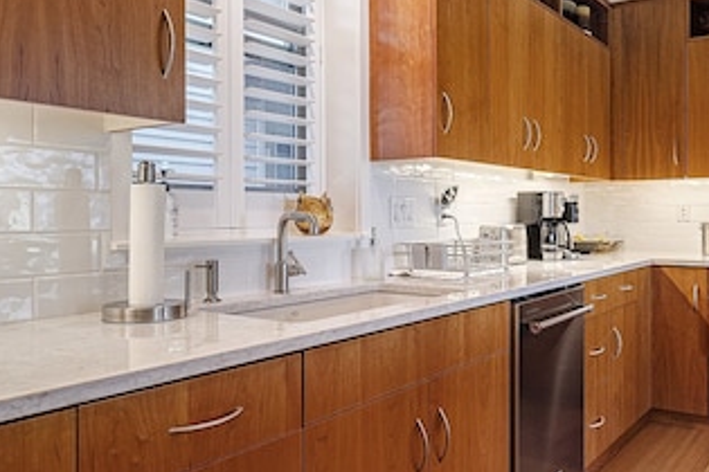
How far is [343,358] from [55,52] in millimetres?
860

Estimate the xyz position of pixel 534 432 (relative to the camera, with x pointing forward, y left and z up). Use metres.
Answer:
(2.18, -0.64, -0.69)

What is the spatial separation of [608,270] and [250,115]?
65.5 inches

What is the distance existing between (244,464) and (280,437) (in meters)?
0.09

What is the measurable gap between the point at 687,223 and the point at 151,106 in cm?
342

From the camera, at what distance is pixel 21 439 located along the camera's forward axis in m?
0.96

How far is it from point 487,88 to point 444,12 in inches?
15.9

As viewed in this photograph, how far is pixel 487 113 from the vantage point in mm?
2546

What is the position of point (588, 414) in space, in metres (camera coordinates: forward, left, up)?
(2.61, -1.01, -0.76)

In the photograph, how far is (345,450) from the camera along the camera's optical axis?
1463 millimetres

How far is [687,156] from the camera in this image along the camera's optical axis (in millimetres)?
3450

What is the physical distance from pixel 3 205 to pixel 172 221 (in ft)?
1.49

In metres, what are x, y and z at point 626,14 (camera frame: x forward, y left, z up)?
(3.65, -1.67, 1.36)

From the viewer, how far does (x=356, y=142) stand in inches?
93.2

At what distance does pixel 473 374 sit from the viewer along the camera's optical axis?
1.89 metres

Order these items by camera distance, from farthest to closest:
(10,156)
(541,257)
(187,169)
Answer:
(541,257) → (187,169) → (10,156)

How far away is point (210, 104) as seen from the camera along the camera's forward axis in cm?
206

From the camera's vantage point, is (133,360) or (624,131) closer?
(133,360)

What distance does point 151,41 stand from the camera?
150 cm

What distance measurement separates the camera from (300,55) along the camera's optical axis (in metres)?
2.39

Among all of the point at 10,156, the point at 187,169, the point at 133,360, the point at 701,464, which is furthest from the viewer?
the point at 701,464

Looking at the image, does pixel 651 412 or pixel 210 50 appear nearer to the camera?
pixel 210 50
